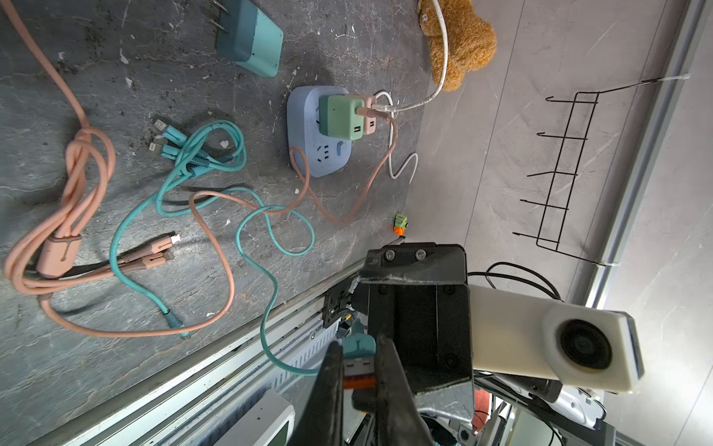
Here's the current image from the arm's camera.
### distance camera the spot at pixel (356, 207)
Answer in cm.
around 48 cm

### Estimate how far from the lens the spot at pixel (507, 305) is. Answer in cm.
around 16 cm

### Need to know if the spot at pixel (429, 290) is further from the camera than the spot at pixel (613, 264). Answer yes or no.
no

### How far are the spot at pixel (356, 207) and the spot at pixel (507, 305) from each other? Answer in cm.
around 34 cm

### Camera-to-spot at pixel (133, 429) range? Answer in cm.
around 23 cm

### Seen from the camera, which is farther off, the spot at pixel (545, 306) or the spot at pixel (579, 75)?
the spot at pixel (579, 75)

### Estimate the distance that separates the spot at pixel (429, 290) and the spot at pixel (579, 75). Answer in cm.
around 69 cm

